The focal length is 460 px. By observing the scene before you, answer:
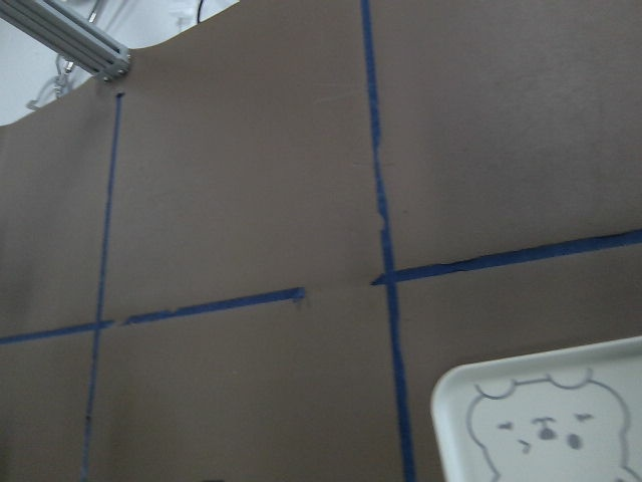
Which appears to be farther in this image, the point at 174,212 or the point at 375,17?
the point at 174,212

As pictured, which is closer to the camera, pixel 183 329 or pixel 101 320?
pixel 183 329

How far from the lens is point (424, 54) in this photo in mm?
449

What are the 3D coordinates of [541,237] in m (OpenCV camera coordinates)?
(0.167, -0.002, 0.354)

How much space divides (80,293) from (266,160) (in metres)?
0.320

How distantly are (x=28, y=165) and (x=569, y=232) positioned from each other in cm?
80.8

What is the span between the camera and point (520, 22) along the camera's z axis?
40.9cm

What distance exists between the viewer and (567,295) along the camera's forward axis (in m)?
0.335

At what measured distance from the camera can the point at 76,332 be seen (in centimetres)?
59.8

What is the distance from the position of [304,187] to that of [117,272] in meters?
0.282

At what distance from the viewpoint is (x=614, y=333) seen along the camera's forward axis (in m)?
0.315

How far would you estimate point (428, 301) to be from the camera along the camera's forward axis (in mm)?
383

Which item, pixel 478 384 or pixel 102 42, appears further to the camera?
pixel 102 42

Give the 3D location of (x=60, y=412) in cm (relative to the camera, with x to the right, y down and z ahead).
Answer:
(-32.5, 21.4, 57.4)

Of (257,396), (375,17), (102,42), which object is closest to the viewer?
(257,396)

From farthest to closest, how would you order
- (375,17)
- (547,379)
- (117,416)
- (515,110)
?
(117,416) > (375,17) > (515,110) > (547,379)

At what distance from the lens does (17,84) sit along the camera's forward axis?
1.133m

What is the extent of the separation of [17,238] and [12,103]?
0.576 m

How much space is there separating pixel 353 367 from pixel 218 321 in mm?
163

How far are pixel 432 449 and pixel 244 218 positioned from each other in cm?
29.3

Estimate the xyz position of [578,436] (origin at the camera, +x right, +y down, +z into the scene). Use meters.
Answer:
(0.171, 0.132, 0.309)

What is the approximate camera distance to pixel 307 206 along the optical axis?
46.9 cm

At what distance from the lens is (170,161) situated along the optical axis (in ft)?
1.950
